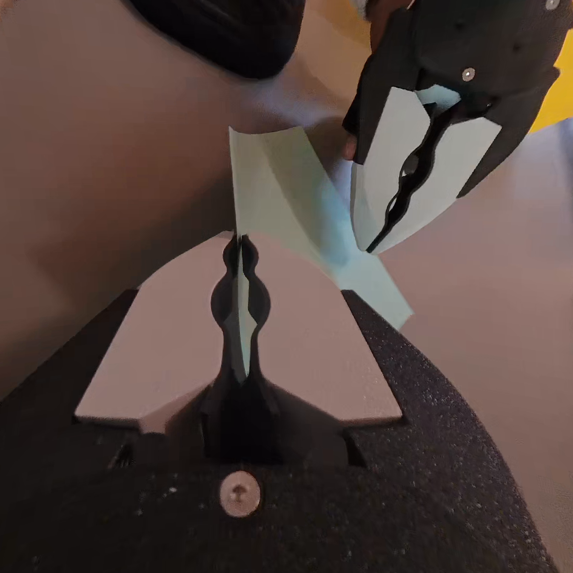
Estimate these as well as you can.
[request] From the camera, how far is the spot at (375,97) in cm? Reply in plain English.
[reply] Close to 17.4 centimetres.
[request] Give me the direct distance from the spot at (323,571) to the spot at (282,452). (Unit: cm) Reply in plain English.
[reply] That's roughly 14.1 centimetres.
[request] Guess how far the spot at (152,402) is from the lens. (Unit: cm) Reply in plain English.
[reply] It's about 6.6 centimetres away.
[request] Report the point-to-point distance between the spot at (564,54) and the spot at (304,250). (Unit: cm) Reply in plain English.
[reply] ~34.0 centimetres
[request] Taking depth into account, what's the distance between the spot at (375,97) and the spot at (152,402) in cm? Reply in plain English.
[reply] I get 17.6 centimetres.
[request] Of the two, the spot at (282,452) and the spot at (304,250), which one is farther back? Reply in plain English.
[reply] The spot at (304,250), by depth.
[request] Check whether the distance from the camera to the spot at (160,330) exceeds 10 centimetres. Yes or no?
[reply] no
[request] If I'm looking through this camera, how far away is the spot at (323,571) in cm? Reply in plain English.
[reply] Approximately 4.7 centimetres.
